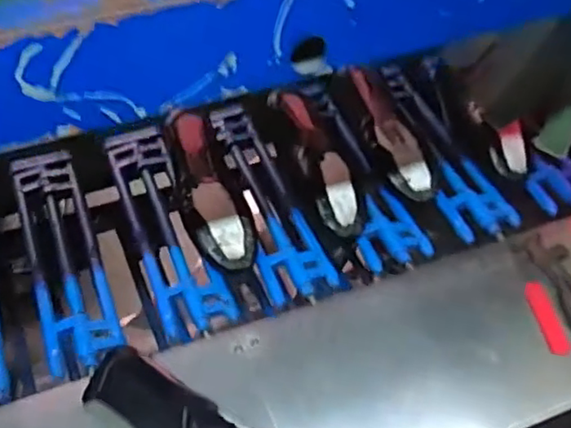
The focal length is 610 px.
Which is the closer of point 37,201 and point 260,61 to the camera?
point 260,61

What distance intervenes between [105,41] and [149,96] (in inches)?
1.93

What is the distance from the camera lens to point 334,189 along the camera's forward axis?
86.6 centimetres

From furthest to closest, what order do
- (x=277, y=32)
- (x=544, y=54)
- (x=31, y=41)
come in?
(x=544, y=54) > (x=277, y=32) > (x=31, y=41)

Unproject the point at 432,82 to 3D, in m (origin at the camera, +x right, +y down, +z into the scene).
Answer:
(0.259, -0.225, 1.118)

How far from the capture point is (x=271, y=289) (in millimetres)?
794

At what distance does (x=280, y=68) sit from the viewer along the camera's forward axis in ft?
1.48

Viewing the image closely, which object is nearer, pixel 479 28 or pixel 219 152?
pixel 479 28

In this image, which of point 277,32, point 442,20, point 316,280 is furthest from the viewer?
point 316,280

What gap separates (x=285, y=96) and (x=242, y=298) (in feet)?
1.04

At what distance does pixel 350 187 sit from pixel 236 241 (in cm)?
18.1

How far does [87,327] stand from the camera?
2.540 feet

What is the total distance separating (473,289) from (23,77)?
1.751 ft

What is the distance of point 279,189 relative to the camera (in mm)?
929

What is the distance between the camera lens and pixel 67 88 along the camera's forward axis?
0.40 metres

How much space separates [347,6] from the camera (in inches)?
17.48

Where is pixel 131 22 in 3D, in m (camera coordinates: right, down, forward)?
(-0.093, -0.114, 0.391)

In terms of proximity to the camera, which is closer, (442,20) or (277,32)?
(277,32)

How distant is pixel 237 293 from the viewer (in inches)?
31.56

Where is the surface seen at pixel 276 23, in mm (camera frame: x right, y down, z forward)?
(-6, -125, 430)

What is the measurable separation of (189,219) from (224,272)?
0.291ft

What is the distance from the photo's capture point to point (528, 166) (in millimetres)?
961
